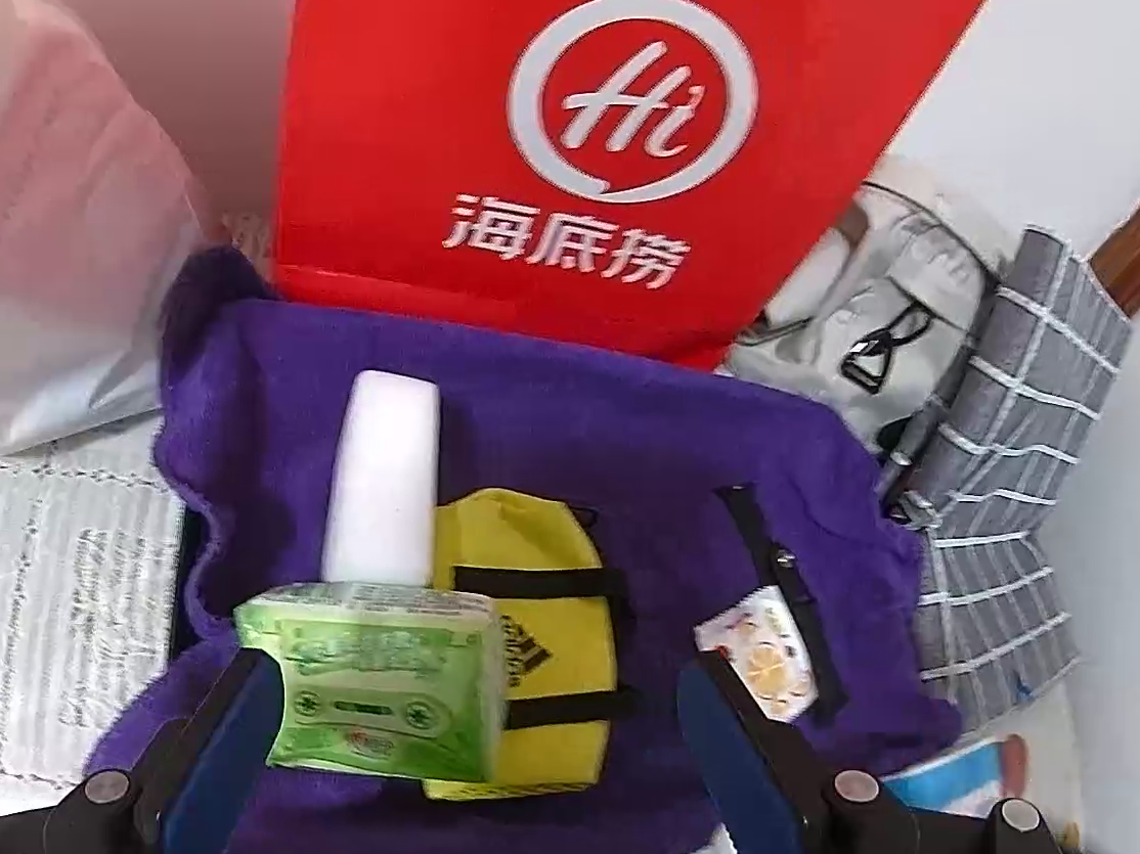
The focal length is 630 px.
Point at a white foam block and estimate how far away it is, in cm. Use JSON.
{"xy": [380, 514], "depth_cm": 18.7}
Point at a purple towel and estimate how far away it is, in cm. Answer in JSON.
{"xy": [636, 441], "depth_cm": 30.5}
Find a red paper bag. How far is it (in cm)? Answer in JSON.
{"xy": [607, 39], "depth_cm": 15.4}
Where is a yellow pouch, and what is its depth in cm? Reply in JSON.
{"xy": [522, 551], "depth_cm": 22.8}
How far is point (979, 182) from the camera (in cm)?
32.3
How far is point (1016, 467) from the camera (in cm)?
31.3
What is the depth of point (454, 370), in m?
0.270
